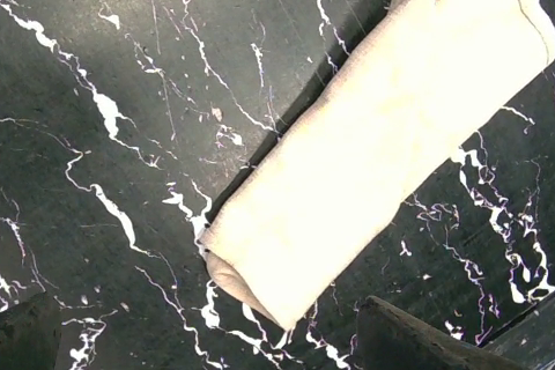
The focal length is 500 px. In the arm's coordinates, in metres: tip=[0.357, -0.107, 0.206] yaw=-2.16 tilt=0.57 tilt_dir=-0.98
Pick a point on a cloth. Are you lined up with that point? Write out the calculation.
Cloth: at (463, 42)
Spot straight below the gripper: (139, 167)
Gap right in the picture ≈ 0.198 m
Gap up in the picture ≈ 0.077 m
Picture right, in the arm's axes = (cos(yaw), sin(yaw)) = (cos(-2.16), sin(-2.16)) = (-0.556, -0.831)
Picture up, in the arm's axes = (-sin(yaw), cos(yaw)) = (0.831, -0.556)
Move = gap right * picture right + gap up * picture up = 0.198 * (-0.556, -0.831) + 0.077 * (0.831, -0.556) = (-0.046, -0.207) m
Goal = tip + move = (0.357, -0.107) + (-0.046, -0.207) = (0.311, -0.314) m
Distance to move = sqrt((-0.046)^2 + (-0.207)^2) = 0.212 m
Lined up (within 0.02 m)? 0.212 >= 0.02, so no
